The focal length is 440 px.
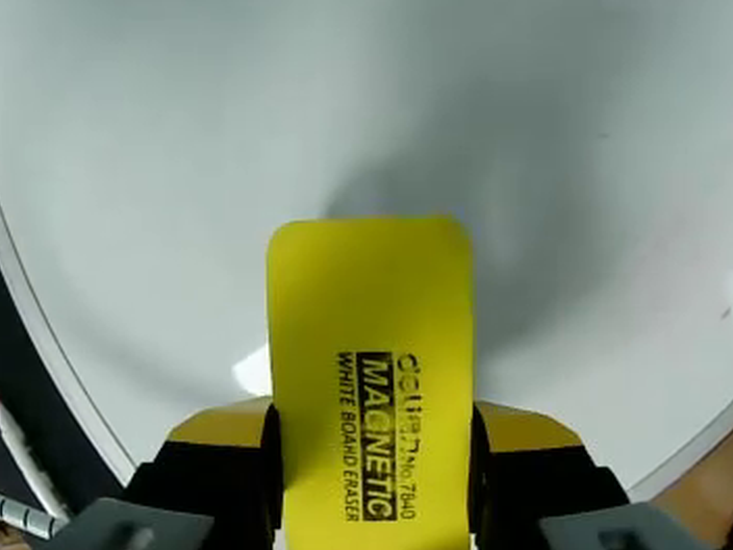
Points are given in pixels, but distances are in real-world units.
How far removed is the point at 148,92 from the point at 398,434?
0.506ft

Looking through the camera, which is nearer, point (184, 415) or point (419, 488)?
point (419, 488)

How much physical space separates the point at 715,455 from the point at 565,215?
0.17 meters

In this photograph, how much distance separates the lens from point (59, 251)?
163 millimetres

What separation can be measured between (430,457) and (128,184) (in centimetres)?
14.8

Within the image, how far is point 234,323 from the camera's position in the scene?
0.524 feet

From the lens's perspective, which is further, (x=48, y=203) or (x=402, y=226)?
(x=48, y=203)

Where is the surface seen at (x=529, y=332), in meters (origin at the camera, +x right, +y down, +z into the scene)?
(0.060, 0.022, 0.153)

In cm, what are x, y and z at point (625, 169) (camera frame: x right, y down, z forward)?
(9.9, -3.7, 14.2)

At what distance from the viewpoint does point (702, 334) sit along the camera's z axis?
14.9 centimetres

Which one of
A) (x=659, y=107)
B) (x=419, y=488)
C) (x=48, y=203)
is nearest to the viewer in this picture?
(x=419, y=488)

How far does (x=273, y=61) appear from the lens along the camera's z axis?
5.73 inches

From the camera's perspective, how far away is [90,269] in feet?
0.53

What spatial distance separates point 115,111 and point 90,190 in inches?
1.38

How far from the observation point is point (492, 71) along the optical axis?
0.14 metres

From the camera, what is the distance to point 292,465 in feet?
0.30

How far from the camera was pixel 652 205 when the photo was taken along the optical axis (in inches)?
5.64

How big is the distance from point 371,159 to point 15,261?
18.0 cm

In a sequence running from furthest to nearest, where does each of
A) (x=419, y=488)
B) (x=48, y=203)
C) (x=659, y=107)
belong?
(x=48, y=203) → (x=659, y=107) → (x=419, y=488)

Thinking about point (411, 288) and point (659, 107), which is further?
point (659, 107)

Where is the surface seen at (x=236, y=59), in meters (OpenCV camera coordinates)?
(-0.050, -0.080, 0.146)

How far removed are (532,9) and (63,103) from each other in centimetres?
20.6

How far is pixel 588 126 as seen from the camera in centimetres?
14.1
